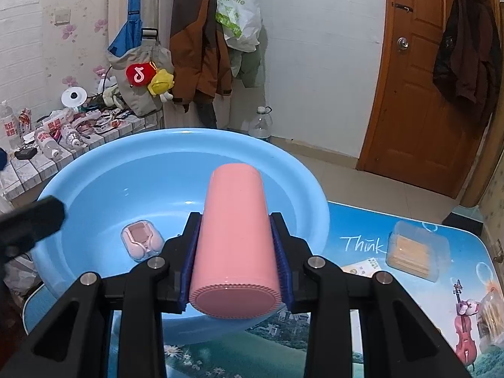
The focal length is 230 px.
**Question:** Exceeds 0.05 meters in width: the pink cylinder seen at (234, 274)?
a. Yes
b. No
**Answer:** b. No

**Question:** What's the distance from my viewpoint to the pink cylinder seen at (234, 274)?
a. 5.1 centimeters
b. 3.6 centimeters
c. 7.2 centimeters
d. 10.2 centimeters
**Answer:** c. 7.2 centimeters

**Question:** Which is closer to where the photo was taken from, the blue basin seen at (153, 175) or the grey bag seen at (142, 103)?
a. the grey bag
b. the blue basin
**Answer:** b. the blue basin

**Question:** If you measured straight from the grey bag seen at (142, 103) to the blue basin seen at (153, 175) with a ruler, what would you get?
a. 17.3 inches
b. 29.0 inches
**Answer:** b. 29.0 inches

